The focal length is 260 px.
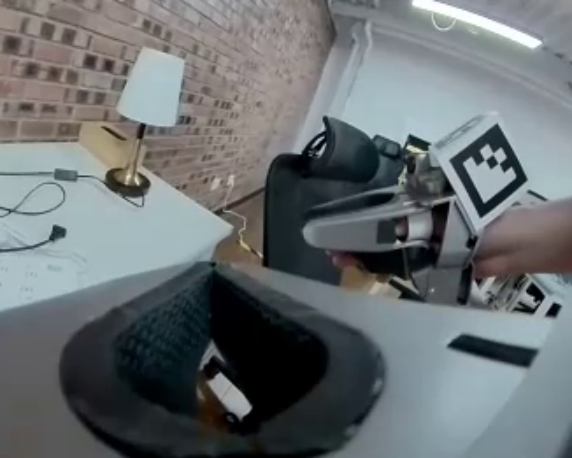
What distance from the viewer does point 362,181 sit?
2.780 ft

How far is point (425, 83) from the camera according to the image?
2989mm

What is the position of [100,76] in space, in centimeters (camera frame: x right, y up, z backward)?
(-59.2, 47.0, -61.3)

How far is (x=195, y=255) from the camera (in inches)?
22.46

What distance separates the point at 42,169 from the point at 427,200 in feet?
2.518

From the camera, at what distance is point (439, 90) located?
9.811 ft

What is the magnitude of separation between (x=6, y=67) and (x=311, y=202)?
90.4 cm

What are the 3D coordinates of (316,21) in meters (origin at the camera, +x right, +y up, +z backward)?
(0.441, 2.031, -2.198)

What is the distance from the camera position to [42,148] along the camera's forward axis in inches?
21.34

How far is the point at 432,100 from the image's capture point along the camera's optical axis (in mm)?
3051

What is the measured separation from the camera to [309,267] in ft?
2.737

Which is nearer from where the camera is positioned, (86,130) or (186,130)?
(86,130)

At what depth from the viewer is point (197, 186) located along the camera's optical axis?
1696mm

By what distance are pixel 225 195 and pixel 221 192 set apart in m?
0.131

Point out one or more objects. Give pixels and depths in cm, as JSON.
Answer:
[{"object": "lamp", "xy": [150, 92], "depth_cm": 48.4}]

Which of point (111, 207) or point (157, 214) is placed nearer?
point (111, 207)

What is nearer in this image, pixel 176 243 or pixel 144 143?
pixel 176 243

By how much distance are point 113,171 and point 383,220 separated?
26.91 inches
